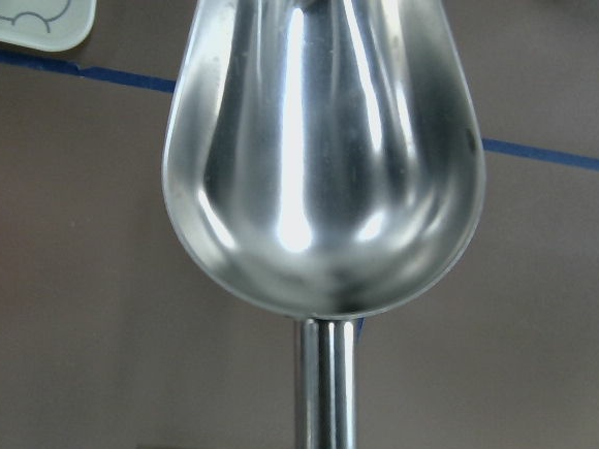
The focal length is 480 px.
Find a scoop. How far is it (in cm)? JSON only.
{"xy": [325, 164], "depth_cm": 13.4}
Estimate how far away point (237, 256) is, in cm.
13.2
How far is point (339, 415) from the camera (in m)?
0.112
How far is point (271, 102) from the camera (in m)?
0.140
